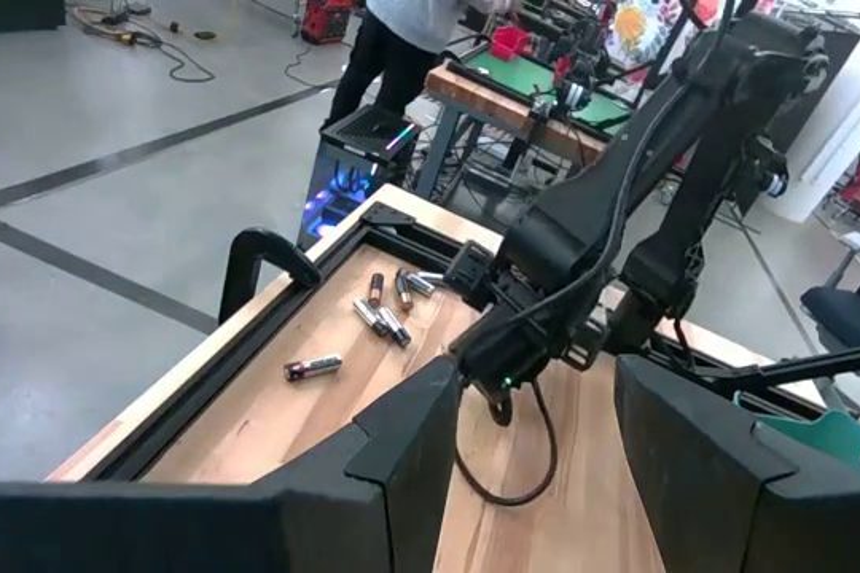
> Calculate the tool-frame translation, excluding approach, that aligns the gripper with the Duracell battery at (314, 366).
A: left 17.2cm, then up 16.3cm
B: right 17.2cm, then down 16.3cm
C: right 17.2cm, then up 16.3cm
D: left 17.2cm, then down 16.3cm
D
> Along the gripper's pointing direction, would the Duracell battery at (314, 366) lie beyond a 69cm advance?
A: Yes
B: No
B
